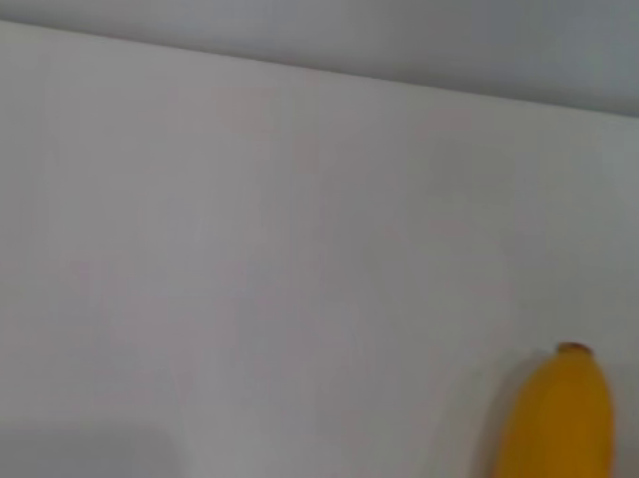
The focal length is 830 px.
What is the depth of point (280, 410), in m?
0.318
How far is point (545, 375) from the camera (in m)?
0.327
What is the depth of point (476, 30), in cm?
45.4
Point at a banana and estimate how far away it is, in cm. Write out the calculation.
Position in the image: (558, 436)
Edge pixels: (513, 410), (612, 410)
Apparent size = 612 − 513 = 99 px
Real size ≈ 3.6 cm
Distance from the camera = focal length × real size ÷ apparent size = 830 × 3.6 ÷ 99 = 30.2 cm
